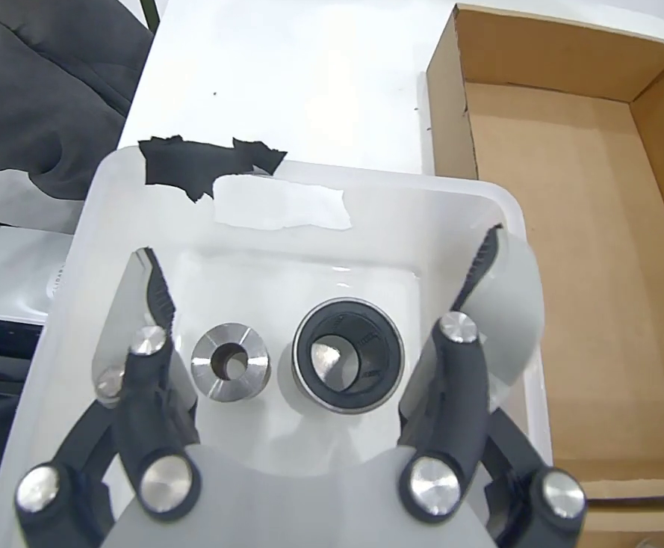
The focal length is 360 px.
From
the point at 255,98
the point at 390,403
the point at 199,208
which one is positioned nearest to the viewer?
the point at 199,208

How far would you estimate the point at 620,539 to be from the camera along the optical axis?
8.56 inches

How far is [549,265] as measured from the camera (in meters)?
0.268

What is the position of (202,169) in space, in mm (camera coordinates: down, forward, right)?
(-50, 164, -63)

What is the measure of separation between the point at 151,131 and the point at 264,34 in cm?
14.9

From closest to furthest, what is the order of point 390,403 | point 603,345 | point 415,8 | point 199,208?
point 199,208 → point 390,403 → point 603,345 → point 415,8

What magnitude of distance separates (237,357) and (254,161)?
10.1cm

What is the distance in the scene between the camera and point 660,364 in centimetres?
25.2

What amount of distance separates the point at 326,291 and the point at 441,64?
20.8 centimetres

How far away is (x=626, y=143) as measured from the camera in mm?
313

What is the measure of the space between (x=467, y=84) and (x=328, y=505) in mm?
356

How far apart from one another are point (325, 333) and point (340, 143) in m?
0.176

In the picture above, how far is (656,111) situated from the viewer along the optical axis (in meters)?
0.302

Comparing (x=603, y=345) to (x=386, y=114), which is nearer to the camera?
(x=603, y=345)

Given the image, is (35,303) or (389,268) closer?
(389,268)

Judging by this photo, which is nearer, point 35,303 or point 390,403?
point 390,403

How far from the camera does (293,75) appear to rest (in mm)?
308

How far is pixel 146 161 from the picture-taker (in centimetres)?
16.1

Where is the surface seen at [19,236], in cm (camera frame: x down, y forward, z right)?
(-5.2, 48.5, -45.8)

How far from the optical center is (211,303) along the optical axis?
238 mm

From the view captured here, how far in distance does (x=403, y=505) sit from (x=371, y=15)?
41.5 centimetres

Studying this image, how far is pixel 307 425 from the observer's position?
223mm

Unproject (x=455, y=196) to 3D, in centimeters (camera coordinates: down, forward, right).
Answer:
(-3.7, 17.1, 5.9)
